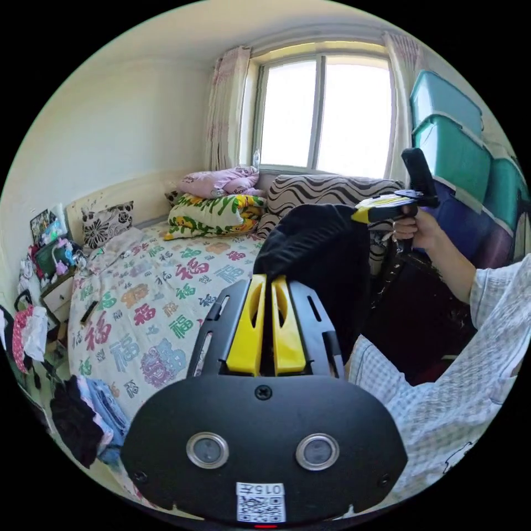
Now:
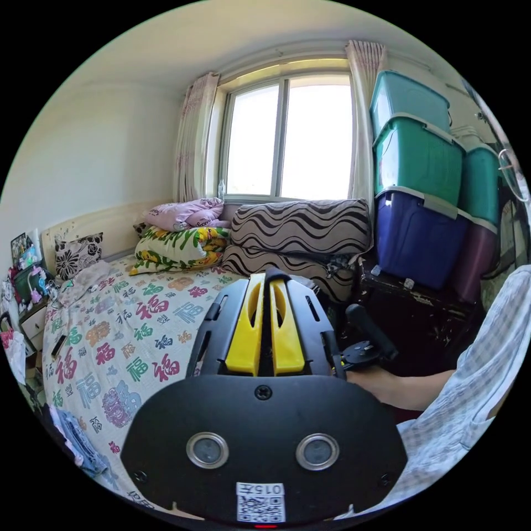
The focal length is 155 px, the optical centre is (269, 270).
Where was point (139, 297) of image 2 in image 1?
[177, 260]
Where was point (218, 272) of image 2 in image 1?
[253, 239]
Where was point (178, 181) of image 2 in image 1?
[211, 150]
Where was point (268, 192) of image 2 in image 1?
[304, 164]
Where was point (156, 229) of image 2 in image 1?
[190, 197]
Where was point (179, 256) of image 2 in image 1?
[216, 222]
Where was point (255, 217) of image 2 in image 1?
[294, 187]
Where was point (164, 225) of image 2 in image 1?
[200, 192]
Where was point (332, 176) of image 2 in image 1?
[370, 154]
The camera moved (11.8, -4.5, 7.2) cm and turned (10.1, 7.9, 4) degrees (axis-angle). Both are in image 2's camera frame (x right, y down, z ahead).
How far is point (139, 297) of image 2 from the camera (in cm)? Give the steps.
Match in image 1: (177, 260)
Lens distortion: too large to triangulate
Depth ~ 96.6 cm
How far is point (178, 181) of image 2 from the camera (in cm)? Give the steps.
Match in image 1: (211, 150)
Lens distortion: too large to triangulate
Depth ~ 194.0 cm
